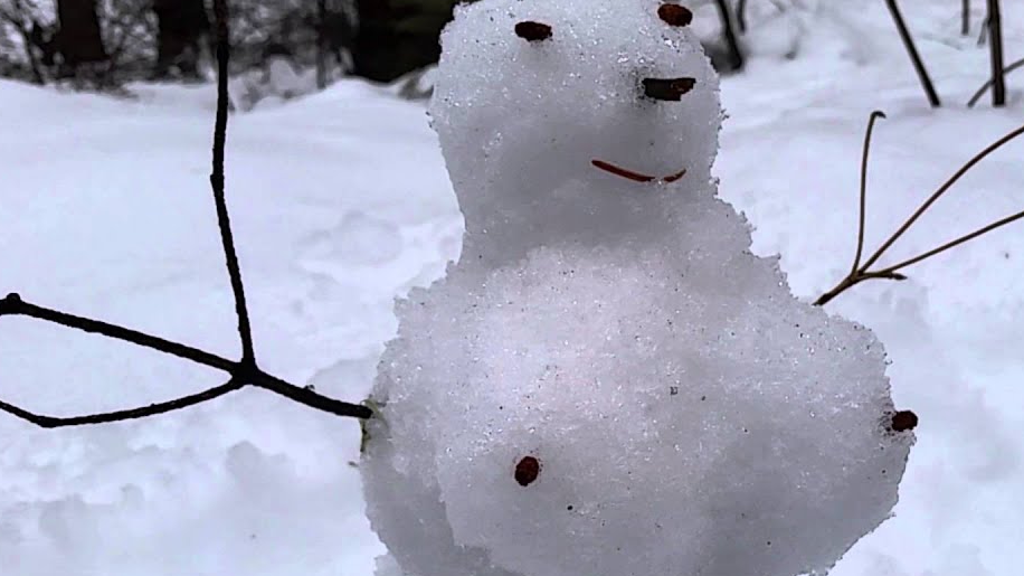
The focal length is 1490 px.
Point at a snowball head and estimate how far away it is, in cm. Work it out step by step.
Position in the image: (570, 110)
Edge pixels: (455, 190), (688, 27)
Size in pixels = √((688 − 455)² + (190 − 27)²) = 284 px
Actual size ≈ 13.4 cm
Depth = focal length × actual size ÷ size in pixels = 1490 × 13.4 ÷ 284 = 70.3 cm
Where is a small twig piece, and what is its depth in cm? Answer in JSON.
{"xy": [159, 345], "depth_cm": 65.8}
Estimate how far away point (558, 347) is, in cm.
66.6
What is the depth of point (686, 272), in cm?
71.1
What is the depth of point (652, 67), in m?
0.696
